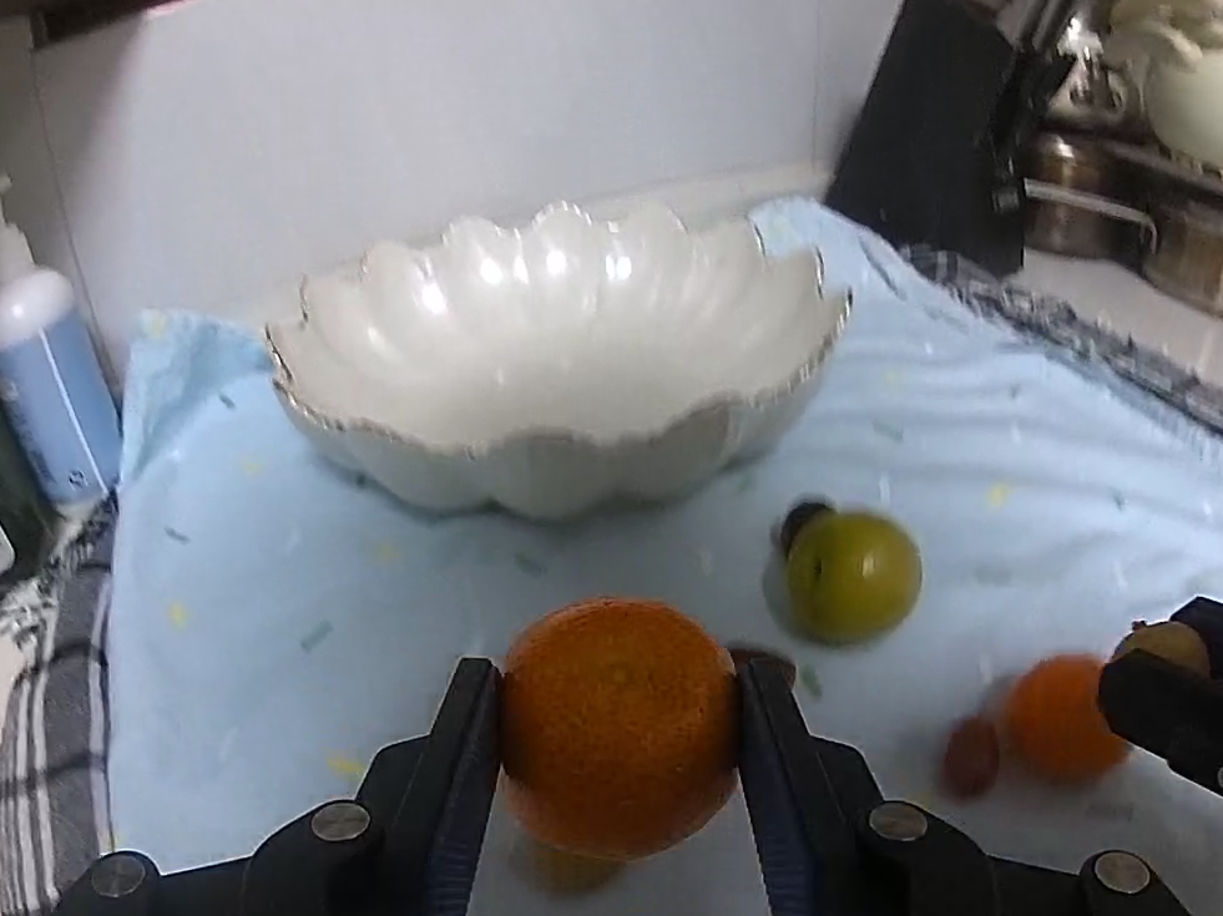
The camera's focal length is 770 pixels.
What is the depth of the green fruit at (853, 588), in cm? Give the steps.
Physical span: about 4.5 cm
Endpoints: (853, 511), (853, 642)
Apparent span = 642 - 511 = 131 px
Distance = focal length * physical span / apparent span = 770 * 4.5 / 131 = 26.5 cm
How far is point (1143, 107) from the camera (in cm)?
51.5
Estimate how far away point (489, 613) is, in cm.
28.2
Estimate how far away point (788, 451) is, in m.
0.359
